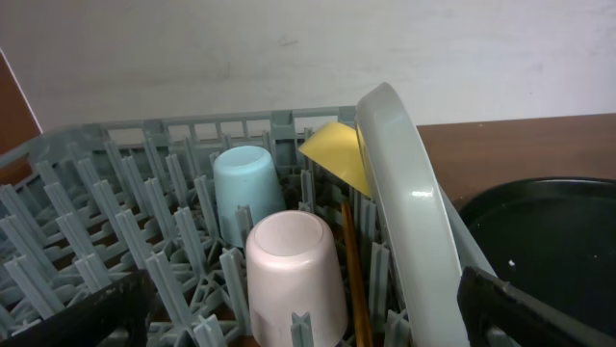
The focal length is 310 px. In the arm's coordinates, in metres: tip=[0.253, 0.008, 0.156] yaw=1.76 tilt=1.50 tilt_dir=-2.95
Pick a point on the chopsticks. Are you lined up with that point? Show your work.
Chopsticks: pixel (354, 270)
Going straight down, the gripper lands: below the image
Offset right in the image ~ 0.030 m
Offset up in the image ~ 0.115 m
Image right, in the arm's axes = (cos(yaw), sin(yaw)) = (cos(1.76), sin(1.76)) = (-0.188, 0.982)
Image up, in the arm's axes = (-sin(yaw), cos(yaw)) = (-0.982, -0.188)
Move = offset right * image right + offset up * image up = 0.030 * (-0.188, 0.982) + 0.115 * (-0.982, -0.188) = (-0.119, 0.008) m
New position = tip + move = (0.253, 0.008) + (-0.119, 0.008) = (0.134, 0.016) m
Length of the move = sqrt((-0.119)**2 + 0.008**2) = 0.119 m
Lined up (within 0.02 m)? 0.119 >= 0.02, so no
